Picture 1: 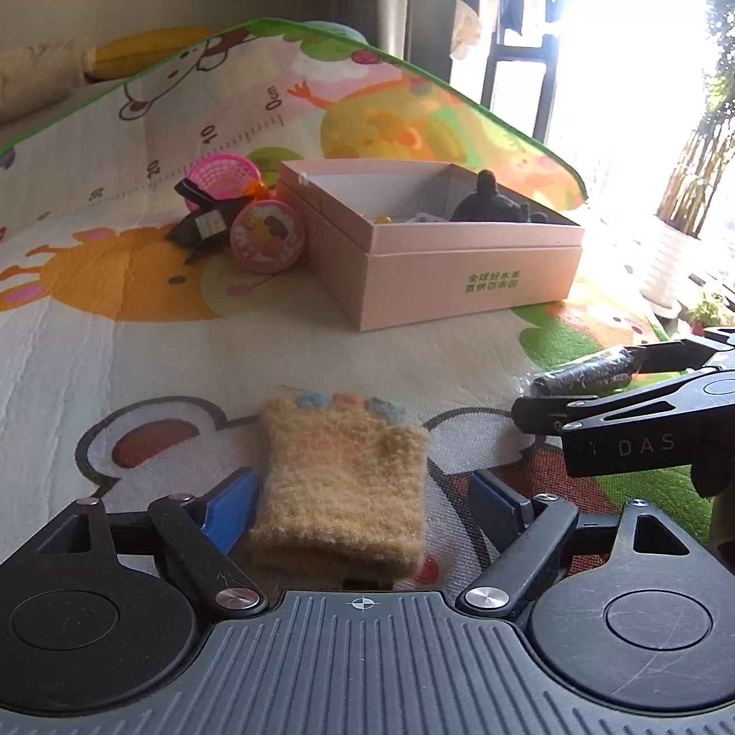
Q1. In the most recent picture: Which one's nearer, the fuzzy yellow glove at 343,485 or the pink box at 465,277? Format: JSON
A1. {"result": "fuzzy yellow glove"}

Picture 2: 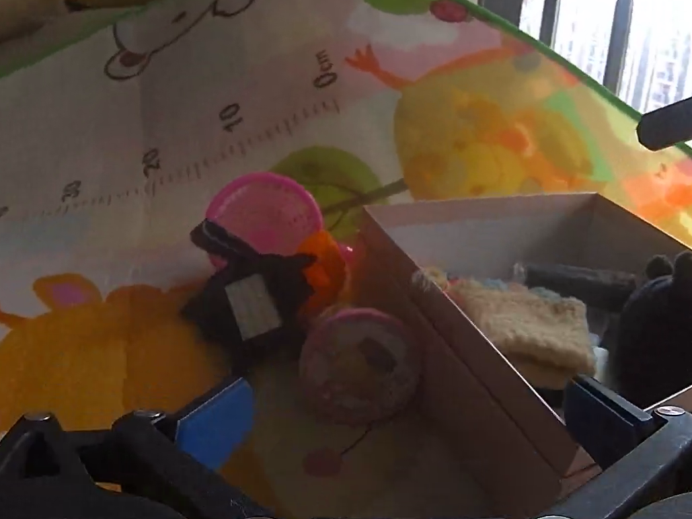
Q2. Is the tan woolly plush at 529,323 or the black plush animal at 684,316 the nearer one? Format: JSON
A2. {"result": "black plush animal"}

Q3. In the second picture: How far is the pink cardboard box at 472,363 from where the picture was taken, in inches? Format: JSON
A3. {"result_in": 7.8}

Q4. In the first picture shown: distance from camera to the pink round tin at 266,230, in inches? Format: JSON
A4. {"result_in": 11.7}

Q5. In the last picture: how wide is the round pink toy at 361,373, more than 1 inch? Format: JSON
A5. {"result": true}

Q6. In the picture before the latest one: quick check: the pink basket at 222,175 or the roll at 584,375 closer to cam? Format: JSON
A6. {"result": "roll"}

